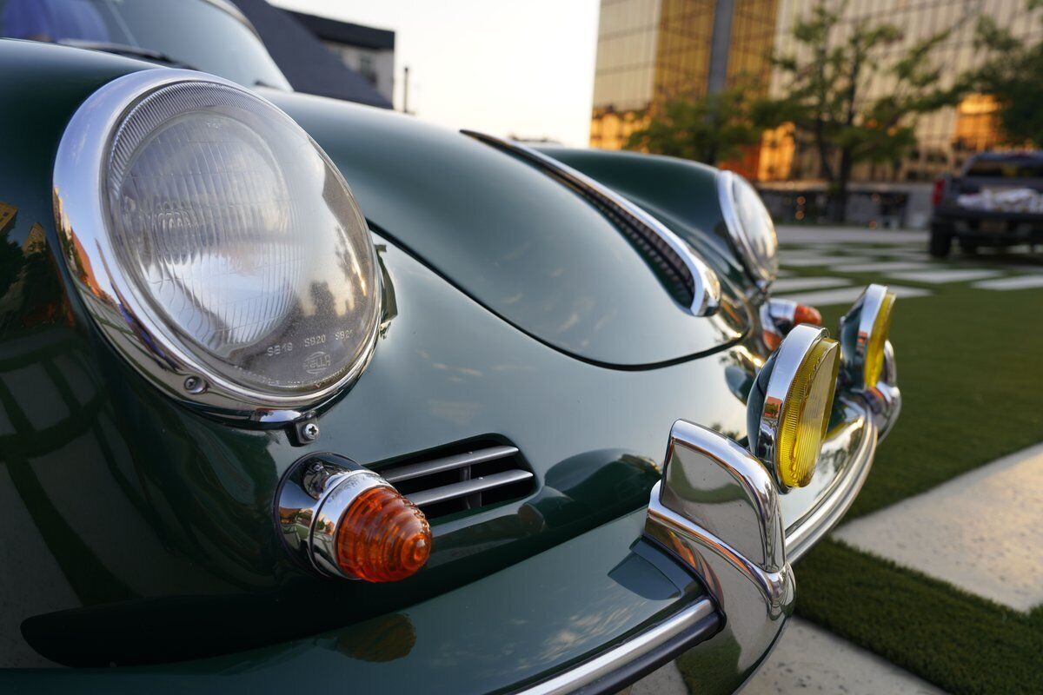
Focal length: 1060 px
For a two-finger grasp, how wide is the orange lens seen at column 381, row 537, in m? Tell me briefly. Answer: Roughly 0.063 metres.
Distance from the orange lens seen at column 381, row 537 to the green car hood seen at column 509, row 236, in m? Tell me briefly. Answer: I'd say 0.426 metres.
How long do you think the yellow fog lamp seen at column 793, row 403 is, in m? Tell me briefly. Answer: I make the yellow fog lamp seen at column 793, row 403 about 0.132 metres.
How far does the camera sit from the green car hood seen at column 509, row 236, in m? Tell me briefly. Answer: Close to 1.044 metres.
